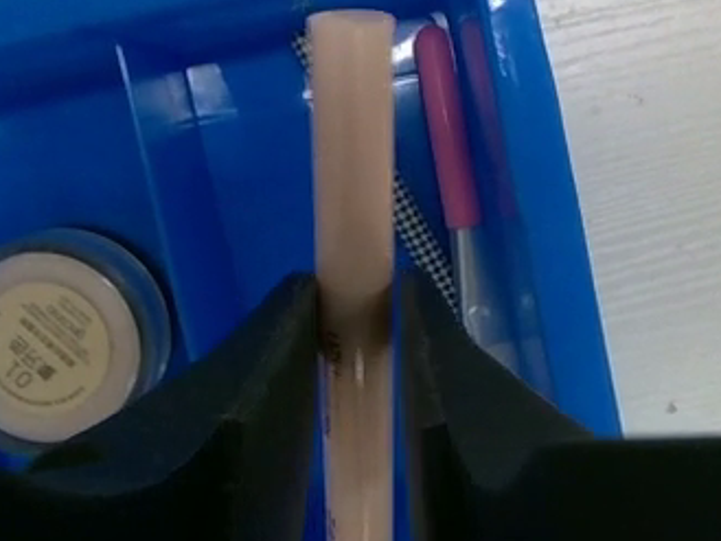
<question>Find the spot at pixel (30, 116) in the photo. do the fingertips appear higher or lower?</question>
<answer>lower</answer>
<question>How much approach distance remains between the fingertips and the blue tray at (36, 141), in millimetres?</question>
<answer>94mm</answer>
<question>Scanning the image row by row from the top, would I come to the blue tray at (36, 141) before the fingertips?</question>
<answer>yes</answer>
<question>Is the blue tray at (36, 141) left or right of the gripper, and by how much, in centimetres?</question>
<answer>left by 10.0cm</answer>
